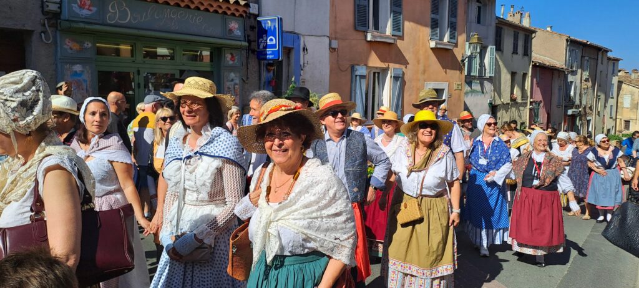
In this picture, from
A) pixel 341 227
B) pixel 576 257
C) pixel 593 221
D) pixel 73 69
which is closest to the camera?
pixel 341 227

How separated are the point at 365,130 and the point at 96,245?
6253 mm

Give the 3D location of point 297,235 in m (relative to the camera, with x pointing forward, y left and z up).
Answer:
(2.62, 0.11, -0.48)

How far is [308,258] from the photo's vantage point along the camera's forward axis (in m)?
2.69

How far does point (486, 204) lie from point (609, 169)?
518cm

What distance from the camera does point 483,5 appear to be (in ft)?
77.0

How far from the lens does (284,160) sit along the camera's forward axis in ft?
9.12

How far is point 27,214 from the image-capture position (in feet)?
7.13

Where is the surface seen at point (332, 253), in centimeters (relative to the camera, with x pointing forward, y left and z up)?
(265, -7, -59)

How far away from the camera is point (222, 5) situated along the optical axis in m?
10.9

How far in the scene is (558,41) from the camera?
35875 mm

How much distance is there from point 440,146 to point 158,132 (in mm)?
3262

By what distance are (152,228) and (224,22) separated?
8.17 metres

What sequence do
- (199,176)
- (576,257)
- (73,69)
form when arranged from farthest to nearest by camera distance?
(73,69), (576,257), (199,176)

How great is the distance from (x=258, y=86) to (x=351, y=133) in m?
8.03

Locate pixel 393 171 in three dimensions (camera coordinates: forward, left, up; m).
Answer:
(4.93, -0.74, -0.27)

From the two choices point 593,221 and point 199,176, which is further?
point 593,221

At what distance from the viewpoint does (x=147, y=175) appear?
628 cm

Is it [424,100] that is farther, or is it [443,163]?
[424,100]

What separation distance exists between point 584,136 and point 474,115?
12186 mm

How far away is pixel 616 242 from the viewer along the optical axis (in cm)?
436

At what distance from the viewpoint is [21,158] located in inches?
88.5

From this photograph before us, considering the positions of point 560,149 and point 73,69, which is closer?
point 73,69
